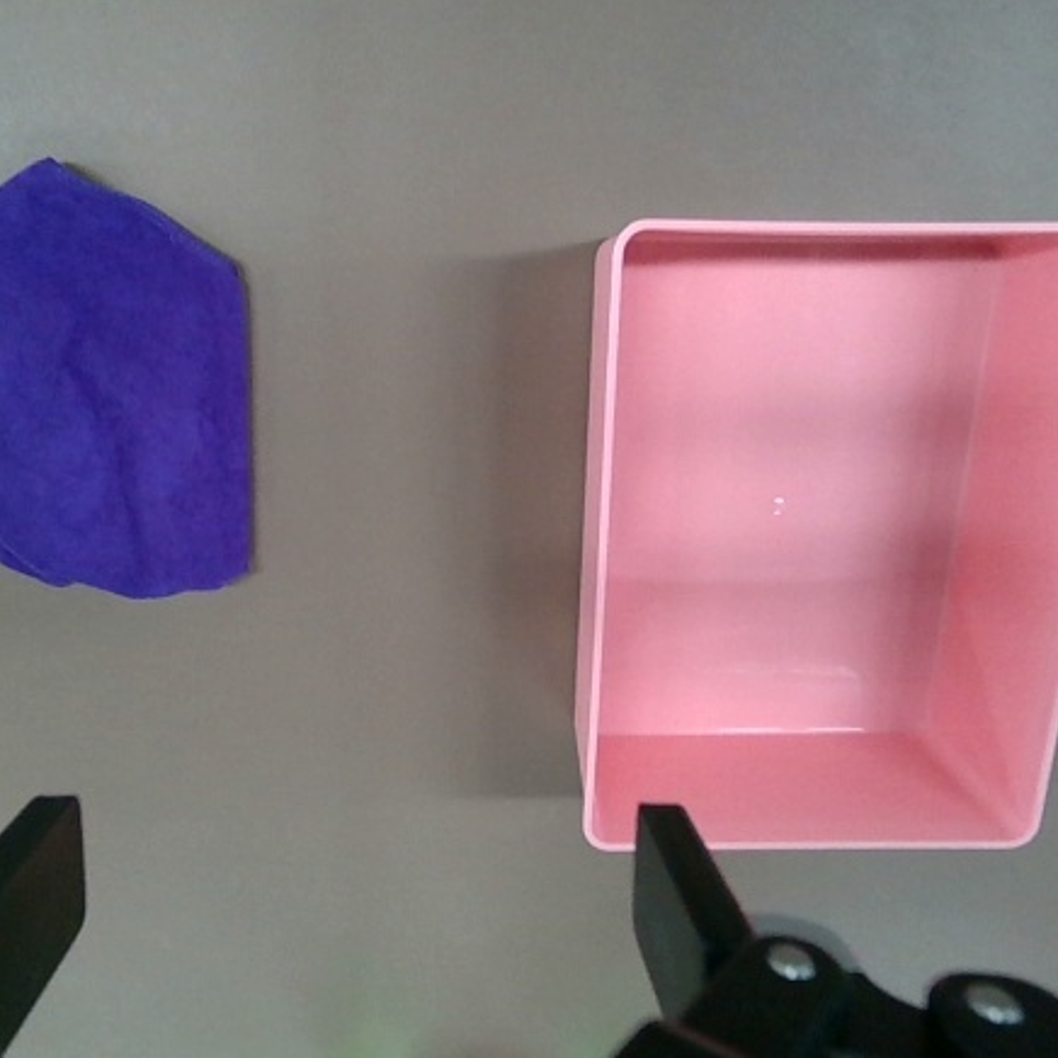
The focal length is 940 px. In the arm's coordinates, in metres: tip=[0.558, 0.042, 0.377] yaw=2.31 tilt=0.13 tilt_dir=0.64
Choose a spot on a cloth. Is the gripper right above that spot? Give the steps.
Cloth: pixel (112, 411)
Going straight down, the gripper lands at: (412, 422)
Error right in the picture ≈ -0.167 m
Error up in the picture ≈ 0.009 m
Picture right, in the arm's axes = (cos(yaw), sin(yaw)) = (cos(2.31), sin(2.31)) = (-0.674, 0.739)
Picture up, in the arm's axes = (-sin(yaw), cos(yaw)) = (-0.739, -0.674)
Move = error right * picture right + error up * picture up = -0.167 * (-0.674, 0.739) + 0.009 * (-0.739, -0.674) = (0.106, -0.129) m
Target = tip + move = (0.558, 0.042) + (0.106, -0.129) = (0.664, -0.087) m
Distance to move = sqrt(0.106^2 + (-0.129)^2) = 0.167 m
Lined up (within 0.02 m)? 0.167 >= 0.02, so no
